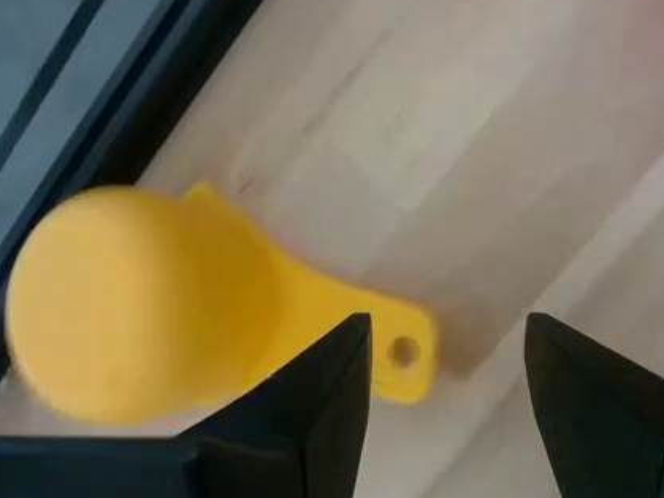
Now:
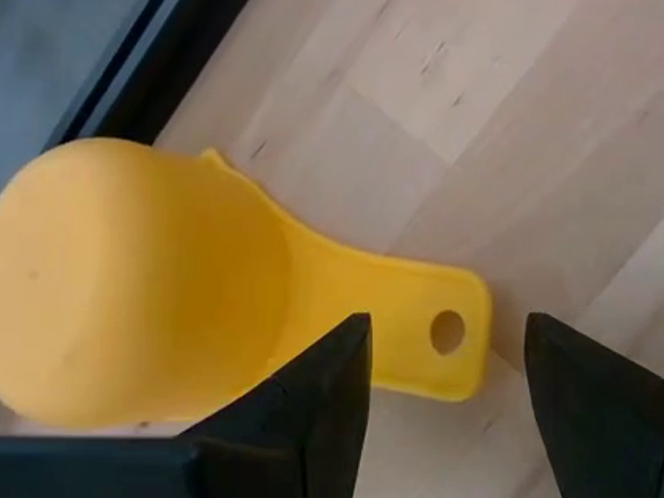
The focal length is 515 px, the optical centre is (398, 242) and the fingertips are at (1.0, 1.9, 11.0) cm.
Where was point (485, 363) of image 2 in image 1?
[433, 376]
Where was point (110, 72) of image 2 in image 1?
[107, 112]
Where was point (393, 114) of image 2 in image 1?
[360, 167]
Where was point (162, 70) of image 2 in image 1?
[153, 111]
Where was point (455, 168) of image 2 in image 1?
[412, 217]
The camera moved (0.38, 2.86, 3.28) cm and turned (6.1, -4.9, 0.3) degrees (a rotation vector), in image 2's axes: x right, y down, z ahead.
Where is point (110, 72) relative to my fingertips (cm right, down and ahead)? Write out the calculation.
Same point in image 1: (107, 112)
Lens distortion: small
Corrected for the turn = (107, 112) rotated by (-6.1, 4.9, -0.3) degrees = (167, 175)
Shift in y = 175 − 72 = 103 px
Pixels from centre = 175 − 242 = -67 px
Depth = (focal length × move down − pixels from centre × move ahead) ÷ shift = (515 × 2.86 − (-67) × 3.28) ÷ 103 = (1472.9 − (-219.76)) ÷ 103 = 1692.66 ÷ 103 = 16.4 cm
Right of the camera ≈ -9.3 cm
Down from the camera ≈ -5.5 cm
From the fingertips = (right, down, depth) − fingertips = (-9.3, -5.5, 16.4) − (1.0, 1.9, 11.0) = (-10.3, -7.4, 5.4) cm
Between the fingers? no
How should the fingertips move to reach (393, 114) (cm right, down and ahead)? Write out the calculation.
Same point in image 1: (360, 167)
Lens distortion: small
Corrected for the turn = (360, 167) rotated by (-6.1, 4.9, -0.3) degrees = (404, 223)
Shift in y = 223 − 114 = 109 px
Pixels from centre = 223 − 242 = -19 px
Depth = (focal length × move down − pixels from centre × move ahead) ÷ shift = (515 × 2.86 − (-19) × 3.28) ÷ 109 = (1472.9 − (-62.32)) ÷ 109 = 1535.22 ÷ 109 = 14.1 cm
Right of the camera = (x − centre x) × depth ÷ focal length = (393 − 398) × 14.1 ÷ 515 = -0.1 cm
Down from the camera = (y − centre y) × depth ÷ focal length = (114 − 242) × 14.1 ÷ 515 = -3.5 cm
From the fingertips = (right, down, depth) − fingertips = (-0.1, -3.5, 14.1) − (1.0, 1.9, 11.0) = (-1.1, -5.4, 3.1) cm
Between the fingers? no
